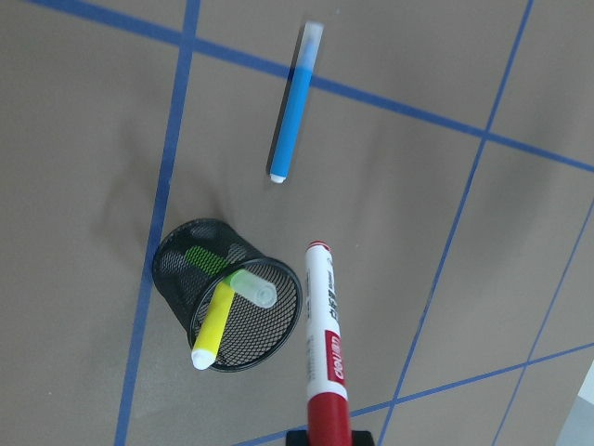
What's the spatial distance between the red pen at pixel [326, 335] and pixel [549, 263] in centimeters? Round it. -> 73
I'd like the distance from the camera to pixel [412, 33]. Give it in centimeters. Round it. -> 43
Report the point-to-point distance between pixel [577, 209] and pixel [490, 426]. Give it in centimeters. Round it. -> 46
closer to camera: pixel [93, 211] or the red pen at pixel [326, 335]? -> red pen at pixel [326, 335]
Range to pixel [577, 209] in centimeters? Round it. -> 76
Are the camera and pixel [549, 263] separated by more than 130 cm? -> no
In terms of distance to the camera, which is greater: pixel [490, 426] or pixel [425, 426]? -> pixel [490, 426]
Need depth of pixel [173, 341] from the camera. Give it in centimeters. Round it. -> 39
